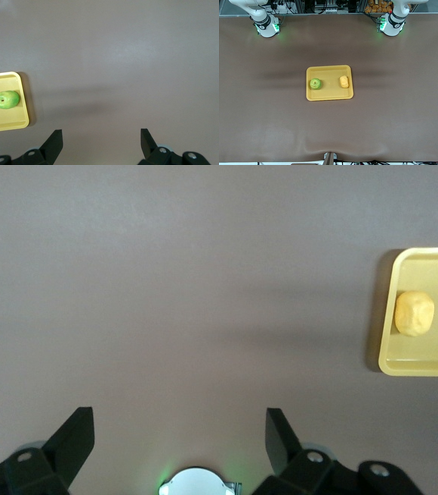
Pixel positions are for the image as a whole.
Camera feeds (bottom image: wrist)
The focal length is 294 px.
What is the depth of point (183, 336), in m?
0.64
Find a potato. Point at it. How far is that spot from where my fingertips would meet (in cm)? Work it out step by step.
Where the fingertips would meet: pixel (180, 427), depth ≈ 16.4 cm
Potato: pixel (414, 314), depth ≈ 56.8 cm
Ahead = object depth - fingertip depth = 56.8 - 16.4 = 40.4 cm
Right of the fingertips ≈ 43.4 cm
Down from the fingertips ≈ -6.6 cm
Total distance = sqrt(ahead^2 + right^2 + down^2) = sqrt(40.4^2 + 43.4^2 + (-6.6)^2) = 59.7 cm
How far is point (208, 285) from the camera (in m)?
0.61
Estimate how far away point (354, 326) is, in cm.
61.8
